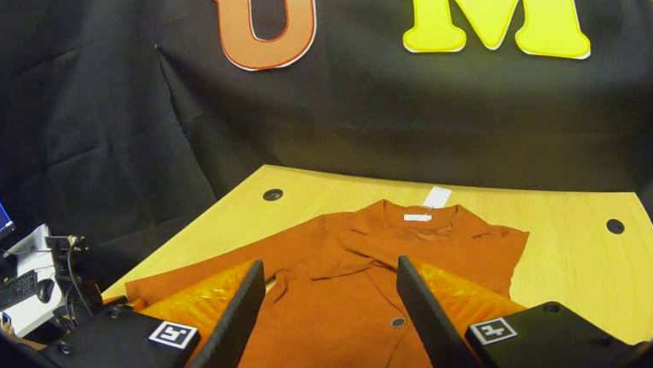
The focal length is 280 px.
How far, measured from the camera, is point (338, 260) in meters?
0.484

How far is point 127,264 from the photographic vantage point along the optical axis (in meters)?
0.922

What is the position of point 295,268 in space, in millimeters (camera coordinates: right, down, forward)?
(-57, 175, 480)

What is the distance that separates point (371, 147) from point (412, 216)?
0.205 m

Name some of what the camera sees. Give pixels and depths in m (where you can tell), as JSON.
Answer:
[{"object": "orange garment", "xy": [337, 316], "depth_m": 0.377}, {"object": "small white tag", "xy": [419, 217], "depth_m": 0.549}, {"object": "light wooden desk", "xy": [578, 265]}, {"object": "small dark button", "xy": [397, 322], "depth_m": 0.349}]

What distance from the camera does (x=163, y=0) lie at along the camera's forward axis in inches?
19.61

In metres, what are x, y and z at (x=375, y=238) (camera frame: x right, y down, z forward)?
(0.092, 0.119, 0.514)

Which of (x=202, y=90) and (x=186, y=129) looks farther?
(x=186, y=129)

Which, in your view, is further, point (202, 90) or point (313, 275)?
point (202, 90)

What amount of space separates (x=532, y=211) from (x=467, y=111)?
301mm

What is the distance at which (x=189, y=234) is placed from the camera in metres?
0.603

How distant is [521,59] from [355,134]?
0.404 m

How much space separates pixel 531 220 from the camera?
1.542ft

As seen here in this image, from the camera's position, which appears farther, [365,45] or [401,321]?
[365,45]

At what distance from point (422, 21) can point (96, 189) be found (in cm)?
127.0

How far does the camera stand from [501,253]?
0.397 metres

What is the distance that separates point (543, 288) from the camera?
0.327m

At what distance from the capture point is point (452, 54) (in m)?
0.405
